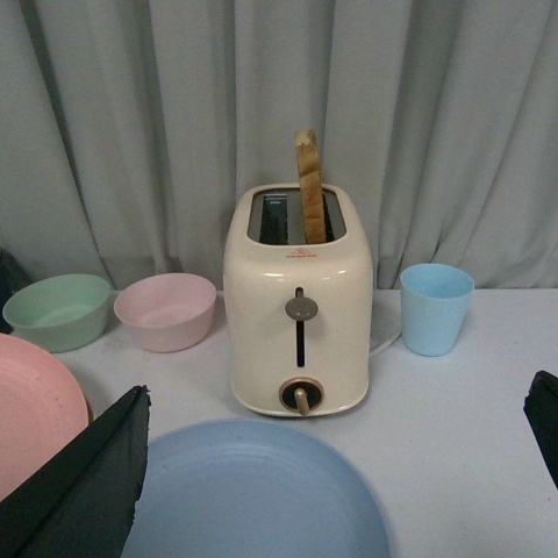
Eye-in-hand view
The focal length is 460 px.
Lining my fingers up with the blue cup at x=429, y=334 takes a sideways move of 15cm right.
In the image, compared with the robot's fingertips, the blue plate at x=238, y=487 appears lower.
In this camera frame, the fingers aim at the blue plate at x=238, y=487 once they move down.
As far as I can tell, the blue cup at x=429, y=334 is 49cm from the camera.
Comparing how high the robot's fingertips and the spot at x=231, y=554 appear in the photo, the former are higher.
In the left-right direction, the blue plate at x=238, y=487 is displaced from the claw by 4cm left.
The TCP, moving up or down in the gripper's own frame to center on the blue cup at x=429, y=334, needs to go 22cm down.
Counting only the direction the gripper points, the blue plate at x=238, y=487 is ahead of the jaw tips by 16cm.
